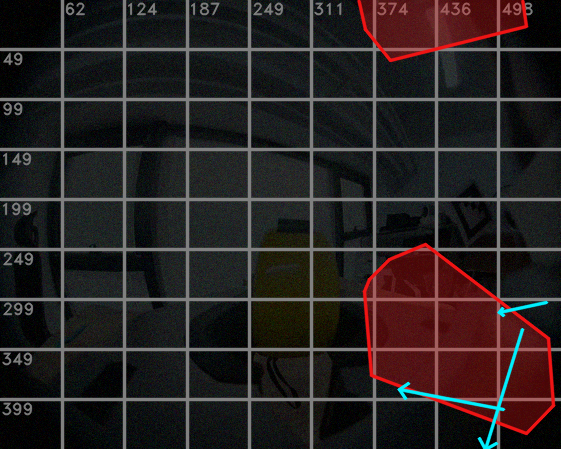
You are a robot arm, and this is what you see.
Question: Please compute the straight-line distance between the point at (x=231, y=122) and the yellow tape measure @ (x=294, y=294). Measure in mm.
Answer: Taking depth into account, the point at (x=231, y=122) and the yellow tape measure @ (x=294, y=294) are 1035 mm apart.

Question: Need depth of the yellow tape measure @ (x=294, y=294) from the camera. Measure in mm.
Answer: The depth of the yellow tape measure @ (x=294, y=294) is 64 mm.

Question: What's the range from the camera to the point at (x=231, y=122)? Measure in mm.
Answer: The camera's distance to the point at (x=231, y=122) comes out to 723 mm.

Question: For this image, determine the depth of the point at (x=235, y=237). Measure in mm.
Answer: Along the camera's viewing axis, the point at (x=235, y=237) is 924 mm out.

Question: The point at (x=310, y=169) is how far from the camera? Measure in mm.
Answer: The distance from the camera to the point at (x=310, y=169) is 1312 mm.

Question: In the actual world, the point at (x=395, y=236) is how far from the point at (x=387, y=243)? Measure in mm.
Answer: The estimated distance from the point at (x=387, y=243) to the point at (x=395, y=236) is 15 mm.

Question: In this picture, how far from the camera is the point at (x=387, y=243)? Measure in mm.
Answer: In camera coordinates, the point at (x=387, y=243) has a depth of 153 mm.

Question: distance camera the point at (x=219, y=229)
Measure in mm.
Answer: The depth of the point at (x=219, y=229) is 865 mm.

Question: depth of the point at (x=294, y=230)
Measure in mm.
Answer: From where the picture was taken, the point at (x=294, y=230) is about 87 mm away.

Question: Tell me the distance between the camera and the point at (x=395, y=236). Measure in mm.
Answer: The point at (x=395, y=236) sits 144 mm from the camera.

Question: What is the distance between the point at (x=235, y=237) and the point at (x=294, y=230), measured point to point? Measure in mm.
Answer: The estimated distance from the point at (x=294, y=230) to the point at (x=235, y=237) is 914 mm.

